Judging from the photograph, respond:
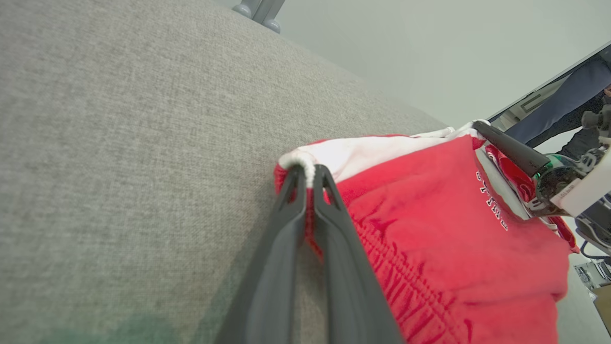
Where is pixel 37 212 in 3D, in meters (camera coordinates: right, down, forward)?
(-0.081, 0.012, 0.071)

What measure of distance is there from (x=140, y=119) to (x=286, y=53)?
0.465ft

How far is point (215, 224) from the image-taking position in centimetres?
10.1

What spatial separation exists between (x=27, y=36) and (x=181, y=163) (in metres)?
0.084

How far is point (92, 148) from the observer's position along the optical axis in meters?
0.088

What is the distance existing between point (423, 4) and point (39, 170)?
66.7cm

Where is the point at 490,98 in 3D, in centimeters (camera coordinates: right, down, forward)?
(62.6, -24.8, 83.4)

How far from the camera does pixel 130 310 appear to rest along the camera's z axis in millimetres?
74

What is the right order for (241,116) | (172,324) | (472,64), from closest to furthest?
(172,324) < (241,116) < (472,64)

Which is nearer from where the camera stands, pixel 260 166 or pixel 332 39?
pixel 260 166

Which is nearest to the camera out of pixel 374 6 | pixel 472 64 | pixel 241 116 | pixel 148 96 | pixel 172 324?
pixel 172 324

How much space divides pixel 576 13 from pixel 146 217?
0.987 metres

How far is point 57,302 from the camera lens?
0.066m

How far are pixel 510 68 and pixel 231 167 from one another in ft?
3.072

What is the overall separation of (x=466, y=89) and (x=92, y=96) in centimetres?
93.3

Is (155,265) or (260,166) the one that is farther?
(260,166)

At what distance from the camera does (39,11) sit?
0.101 meters

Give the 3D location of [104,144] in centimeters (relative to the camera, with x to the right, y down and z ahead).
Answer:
(-7.6, -1.0, 9.1)

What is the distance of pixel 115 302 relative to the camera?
2.87 inches

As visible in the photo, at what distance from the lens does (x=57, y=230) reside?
0.238 feet

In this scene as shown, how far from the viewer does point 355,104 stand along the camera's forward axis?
23.1 cm

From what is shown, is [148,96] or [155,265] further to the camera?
[148,96]

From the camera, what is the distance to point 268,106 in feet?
0.511
